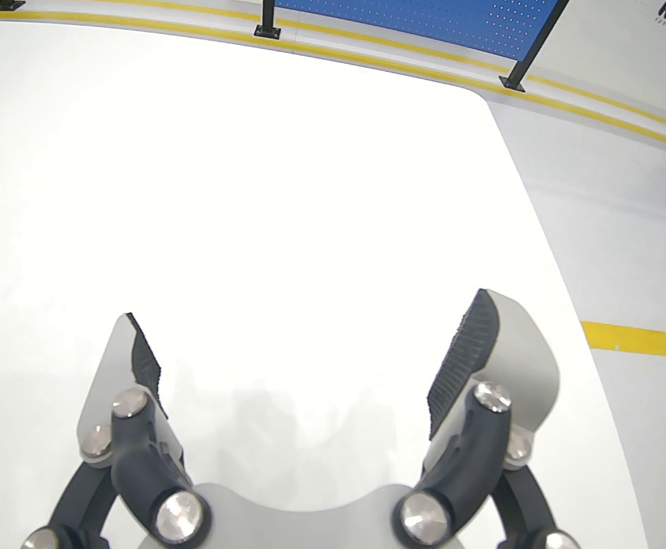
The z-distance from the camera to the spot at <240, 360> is 20.2 centimetres.
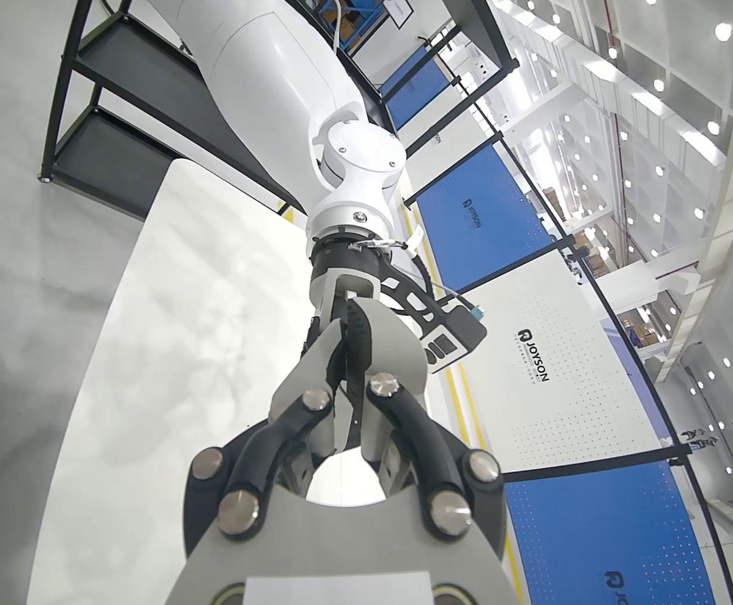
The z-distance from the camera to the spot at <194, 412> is 28.1 centimetres.
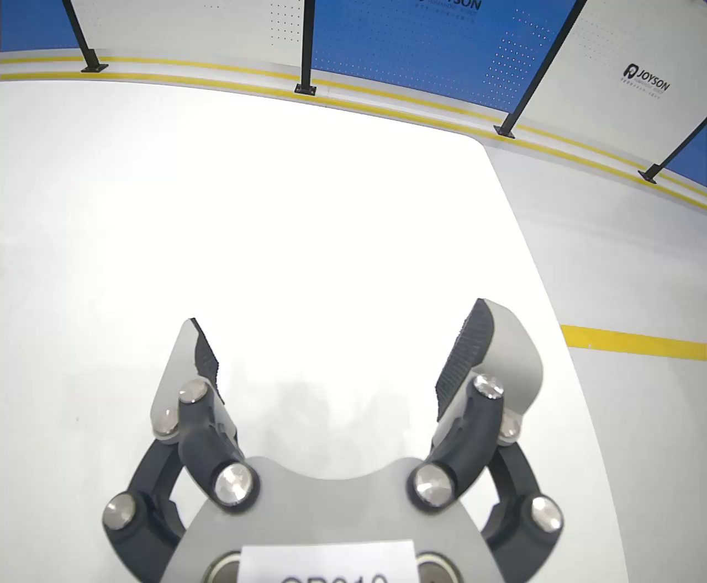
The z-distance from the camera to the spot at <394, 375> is 20.8 centimetres.
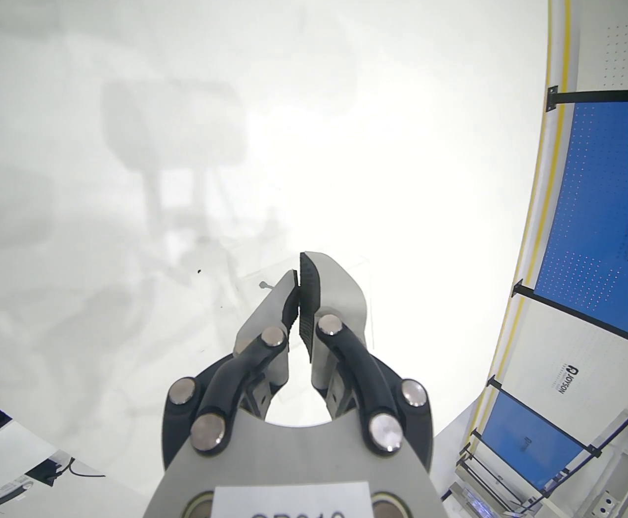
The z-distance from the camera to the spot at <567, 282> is 182.5 centimetres.
